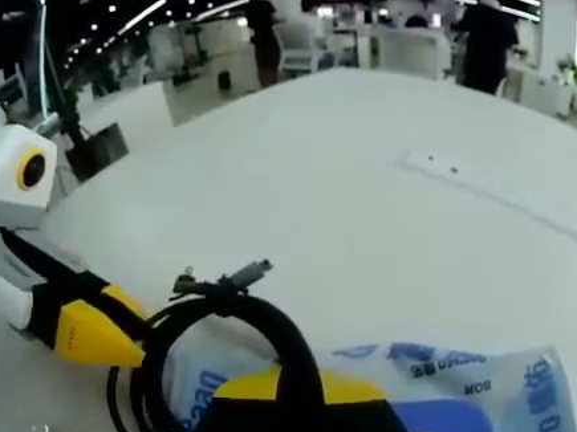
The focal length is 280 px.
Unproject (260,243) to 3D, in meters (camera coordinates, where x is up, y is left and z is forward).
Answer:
(-0.022, 0.022, 0.226)

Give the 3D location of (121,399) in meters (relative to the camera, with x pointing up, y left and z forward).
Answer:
(-0.111, 0.108, 0.126)

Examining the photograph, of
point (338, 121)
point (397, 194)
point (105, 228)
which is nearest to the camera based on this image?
point (397, 194)

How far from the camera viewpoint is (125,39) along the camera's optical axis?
3415 millimetres

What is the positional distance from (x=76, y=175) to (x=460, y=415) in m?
1.90

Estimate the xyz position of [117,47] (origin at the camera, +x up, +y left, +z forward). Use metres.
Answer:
(2.889, 2.792, 3.392)

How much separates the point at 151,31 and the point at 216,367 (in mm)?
5324

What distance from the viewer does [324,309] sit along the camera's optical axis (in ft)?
0.55

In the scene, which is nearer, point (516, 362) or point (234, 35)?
point (516, 362)

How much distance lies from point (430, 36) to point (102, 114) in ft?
7.18

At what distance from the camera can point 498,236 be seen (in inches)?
7.65

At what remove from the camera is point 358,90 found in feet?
1.95

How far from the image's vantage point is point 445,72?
1.63m

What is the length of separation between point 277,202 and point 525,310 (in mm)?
232

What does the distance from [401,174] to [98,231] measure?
35.2 cm

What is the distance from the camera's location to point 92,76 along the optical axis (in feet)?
10.79

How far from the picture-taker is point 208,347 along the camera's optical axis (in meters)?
0.15

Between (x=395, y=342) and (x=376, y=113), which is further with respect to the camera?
(x=376, y=113)

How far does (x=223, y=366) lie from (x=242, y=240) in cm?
11.5

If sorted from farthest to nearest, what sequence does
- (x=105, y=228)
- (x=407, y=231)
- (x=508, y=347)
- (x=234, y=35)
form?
(x=234, y=35) → (x=105, y=228) → (x=407, y=231) → (x=508, y=347)

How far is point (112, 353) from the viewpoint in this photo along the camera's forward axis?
0.10 metres

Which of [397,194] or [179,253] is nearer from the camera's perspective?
[179,253]

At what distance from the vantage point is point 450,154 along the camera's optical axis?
1.032ft
